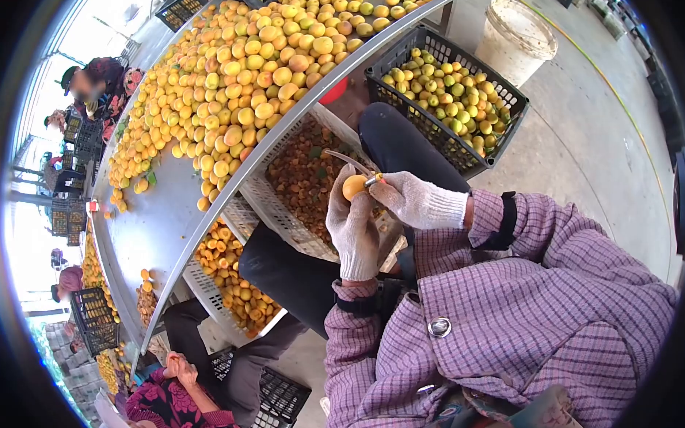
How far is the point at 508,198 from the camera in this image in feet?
0.84

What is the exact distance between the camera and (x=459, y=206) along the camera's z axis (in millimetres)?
264

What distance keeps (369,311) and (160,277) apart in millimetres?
734

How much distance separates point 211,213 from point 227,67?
0.36 meters

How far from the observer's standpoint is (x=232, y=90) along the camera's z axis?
44.8 centimetres

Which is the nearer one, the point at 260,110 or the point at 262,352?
the point at 260,110

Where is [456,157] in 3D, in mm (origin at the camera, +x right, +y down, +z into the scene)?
(379, -184, 660)

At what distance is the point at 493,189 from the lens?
726 millimetres

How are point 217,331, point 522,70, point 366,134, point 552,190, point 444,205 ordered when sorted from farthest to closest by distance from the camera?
point 217,331
point 552,190
point 522,70
point 366,134
point 444,205

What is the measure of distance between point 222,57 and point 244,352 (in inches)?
32.94

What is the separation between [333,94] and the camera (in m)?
0.85

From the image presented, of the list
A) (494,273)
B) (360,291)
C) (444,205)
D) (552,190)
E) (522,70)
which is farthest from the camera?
(552,190)

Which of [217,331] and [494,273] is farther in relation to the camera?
[217,331]

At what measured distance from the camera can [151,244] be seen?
23.00 inches

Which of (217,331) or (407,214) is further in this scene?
(217,331)

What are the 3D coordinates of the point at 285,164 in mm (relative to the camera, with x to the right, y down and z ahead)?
(-226, -196, 852)

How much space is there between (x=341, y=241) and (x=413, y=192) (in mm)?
123

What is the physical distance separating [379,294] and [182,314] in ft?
2.41

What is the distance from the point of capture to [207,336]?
37.97 inches

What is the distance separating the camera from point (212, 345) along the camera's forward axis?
37.35 inches

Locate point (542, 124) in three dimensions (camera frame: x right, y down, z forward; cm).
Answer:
(88.2, -38.5, 63.4)

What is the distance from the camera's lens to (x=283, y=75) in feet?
1.39

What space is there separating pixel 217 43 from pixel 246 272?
0.69 meters
